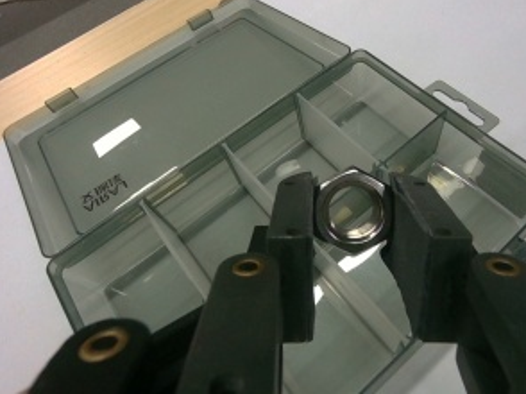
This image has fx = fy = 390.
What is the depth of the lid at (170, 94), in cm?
24.7
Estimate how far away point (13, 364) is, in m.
0.19
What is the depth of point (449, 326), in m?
0.07
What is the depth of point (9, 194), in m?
0.24
